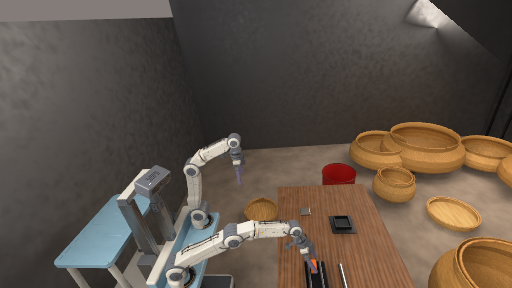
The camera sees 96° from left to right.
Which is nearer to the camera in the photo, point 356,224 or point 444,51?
point 356,224

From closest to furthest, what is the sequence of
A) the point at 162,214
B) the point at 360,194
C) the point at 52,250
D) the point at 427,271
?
the point at 162,214, the point at 52,250, the point at 360,194, the point at 427,271

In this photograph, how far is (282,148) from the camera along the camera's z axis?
159.26 inches

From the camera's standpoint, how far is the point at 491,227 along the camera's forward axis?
7.372 feet

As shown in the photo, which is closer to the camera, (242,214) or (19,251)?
(19,251)

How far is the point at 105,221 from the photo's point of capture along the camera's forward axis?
1.324m

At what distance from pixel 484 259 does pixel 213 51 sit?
3.623m

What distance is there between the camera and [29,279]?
126.7cm

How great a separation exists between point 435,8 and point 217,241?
3744mm

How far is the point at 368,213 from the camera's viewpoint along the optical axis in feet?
5.250

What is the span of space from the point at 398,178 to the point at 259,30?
8.690 ft

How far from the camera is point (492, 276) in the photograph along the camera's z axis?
171.8 centimetres

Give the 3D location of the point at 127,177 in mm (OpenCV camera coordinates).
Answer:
(-1167, 304, 2090)

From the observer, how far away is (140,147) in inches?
90.70

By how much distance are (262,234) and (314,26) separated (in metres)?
2.966

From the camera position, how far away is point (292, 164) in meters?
3.583

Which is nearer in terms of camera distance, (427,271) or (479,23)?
(427,271)

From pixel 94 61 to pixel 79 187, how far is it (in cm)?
97.2

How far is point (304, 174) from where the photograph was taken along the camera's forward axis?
3.328 metres

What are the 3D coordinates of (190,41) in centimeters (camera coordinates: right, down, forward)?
(-94.9, -148.5, 333.6)

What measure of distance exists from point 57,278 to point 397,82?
4.206 metres

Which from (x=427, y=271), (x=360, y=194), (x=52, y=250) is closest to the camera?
(x=52, y=250)

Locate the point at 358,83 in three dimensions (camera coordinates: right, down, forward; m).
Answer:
(1.526, -0.901, 3.428)
